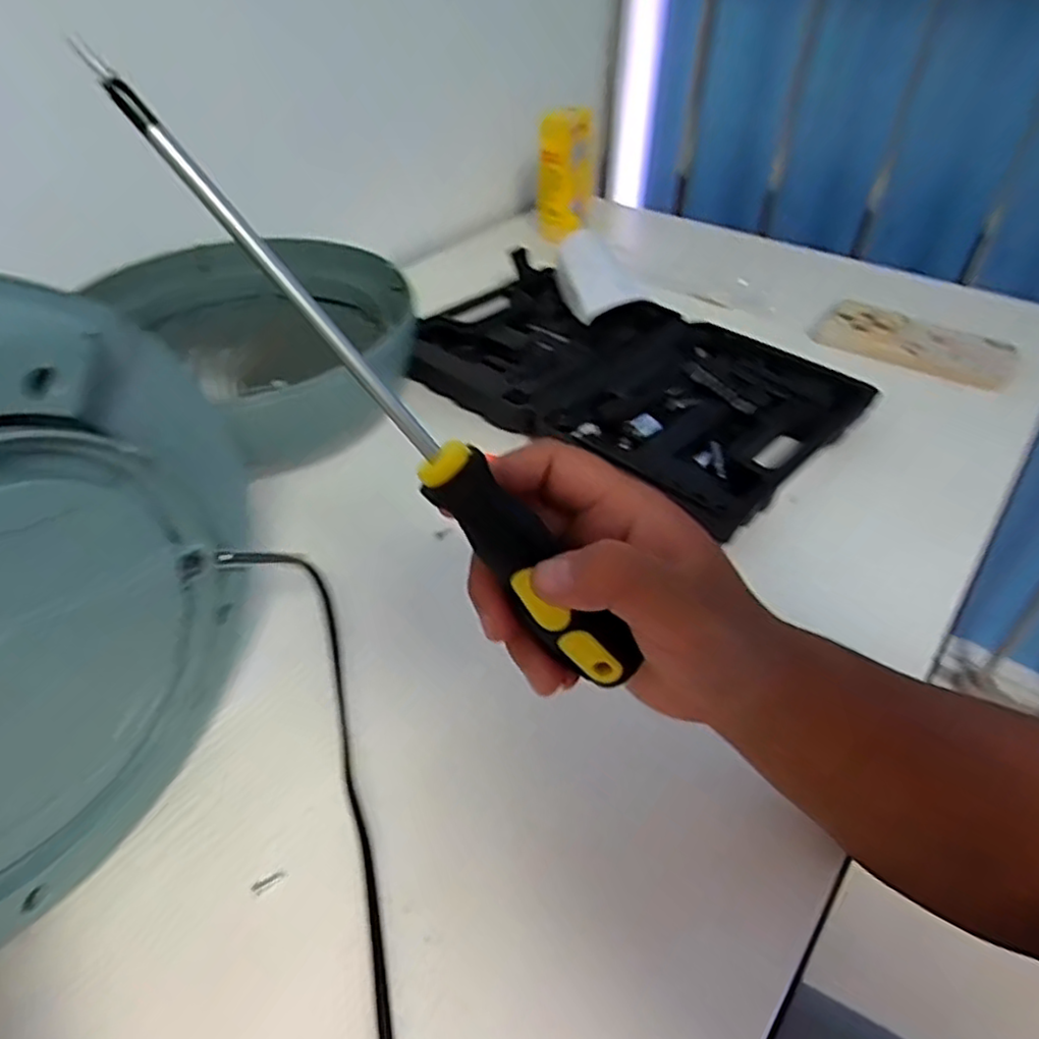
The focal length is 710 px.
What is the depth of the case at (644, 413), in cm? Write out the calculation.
Edges: (423, 319), (799, 468)
True size ≈ 32.3 cm
Size in pixels = sqrt((799 - 423)^2 + (468 - 319)^2) = 404 px
Distance = focal length * true size / size in pixels = 710 * 32.3 / 404 = 56.8 cm
